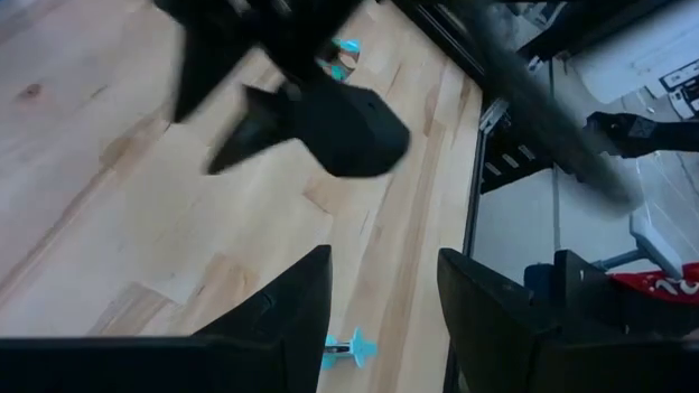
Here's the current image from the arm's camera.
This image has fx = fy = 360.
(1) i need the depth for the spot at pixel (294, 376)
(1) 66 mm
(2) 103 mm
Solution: 1
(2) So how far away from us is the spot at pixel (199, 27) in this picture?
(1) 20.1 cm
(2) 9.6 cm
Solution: 1
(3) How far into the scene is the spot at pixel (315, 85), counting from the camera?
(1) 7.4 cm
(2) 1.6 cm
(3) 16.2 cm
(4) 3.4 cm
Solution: 3
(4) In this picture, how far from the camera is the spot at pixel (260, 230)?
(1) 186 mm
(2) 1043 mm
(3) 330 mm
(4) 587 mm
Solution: 3
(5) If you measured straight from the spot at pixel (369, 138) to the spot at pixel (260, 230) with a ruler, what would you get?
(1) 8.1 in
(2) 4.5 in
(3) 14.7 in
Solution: 1
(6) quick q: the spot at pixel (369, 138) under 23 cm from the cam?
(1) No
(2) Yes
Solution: 2
